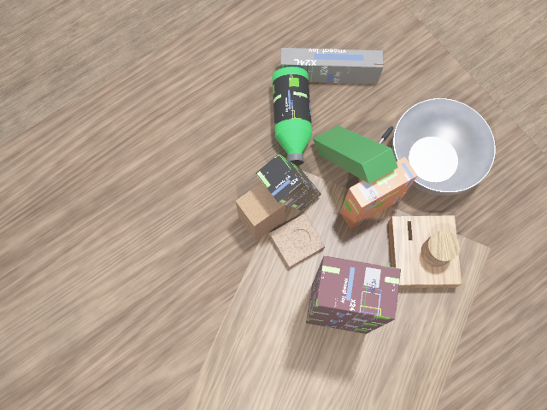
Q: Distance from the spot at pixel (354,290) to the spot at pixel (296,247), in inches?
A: 10
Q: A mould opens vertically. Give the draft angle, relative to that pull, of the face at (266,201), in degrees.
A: 90
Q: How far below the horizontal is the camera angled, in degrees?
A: 73
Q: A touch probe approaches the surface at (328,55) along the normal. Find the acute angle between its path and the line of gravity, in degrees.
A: 0
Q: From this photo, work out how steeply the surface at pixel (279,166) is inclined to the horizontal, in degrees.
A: 19
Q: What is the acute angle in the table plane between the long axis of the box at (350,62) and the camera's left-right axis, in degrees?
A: 2
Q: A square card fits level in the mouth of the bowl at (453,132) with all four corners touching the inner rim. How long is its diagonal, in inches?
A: 7
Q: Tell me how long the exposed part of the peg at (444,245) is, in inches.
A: 2
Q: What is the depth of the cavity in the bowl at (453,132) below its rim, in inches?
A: 3
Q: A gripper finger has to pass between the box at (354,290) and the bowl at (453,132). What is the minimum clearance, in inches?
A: 8
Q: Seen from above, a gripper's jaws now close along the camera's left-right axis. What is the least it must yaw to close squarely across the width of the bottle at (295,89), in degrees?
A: 3
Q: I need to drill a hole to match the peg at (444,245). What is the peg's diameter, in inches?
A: 2
